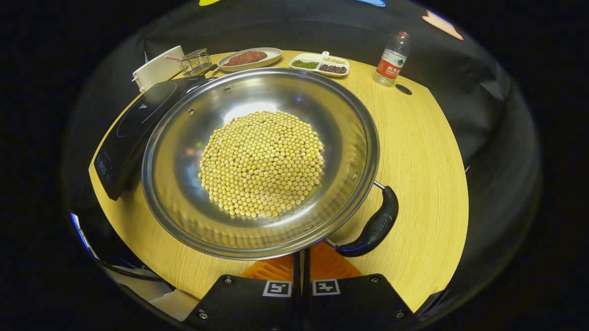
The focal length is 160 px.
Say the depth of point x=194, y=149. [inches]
7.5 inches
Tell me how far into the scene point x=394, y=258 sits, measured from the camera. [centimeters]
14.6 centimeters
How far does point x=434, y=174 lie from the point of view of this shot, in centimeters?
21.2 centimeters
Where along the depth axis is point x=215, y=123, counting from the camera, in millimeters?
210 millimeters
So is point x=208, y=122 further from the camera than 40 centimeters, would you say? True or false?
false
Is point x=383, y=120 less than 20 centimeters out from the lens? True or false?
false
